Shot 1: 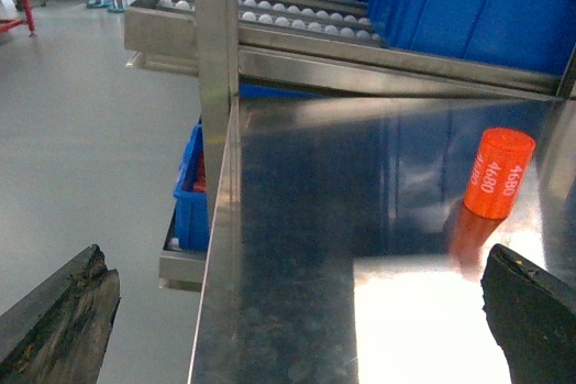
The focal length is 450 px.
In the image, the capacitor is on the right.
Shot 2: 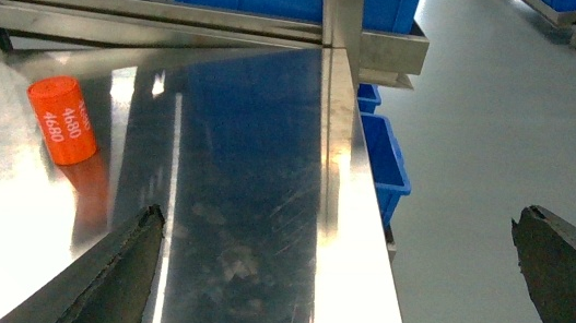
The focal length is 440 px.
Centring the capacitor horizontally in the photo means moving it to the right.
